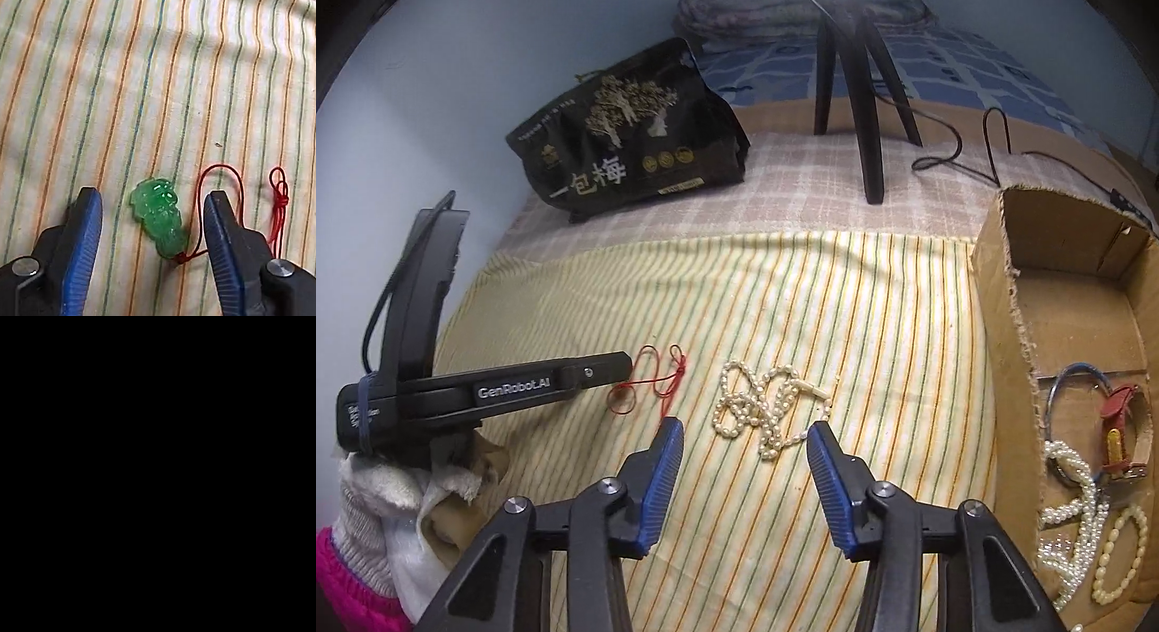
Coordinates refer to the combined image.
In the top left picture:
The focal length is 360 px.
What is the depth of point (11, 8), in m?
0.13
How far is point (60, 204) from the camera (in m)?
0.12
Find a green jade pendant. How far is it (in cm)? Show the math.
Location: (159, 217)
Endpoints: (140, 224), (181, 212)
Apparent span = sqrt((181 - 140)^2 + (224 - 212)^2) = 43 px
Real span: about 1.6 cm
Depth = focal length * real span / apparent span = 360 * 1.6 / 43 = 13.4 cm
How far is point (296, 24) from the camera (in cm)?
17.2
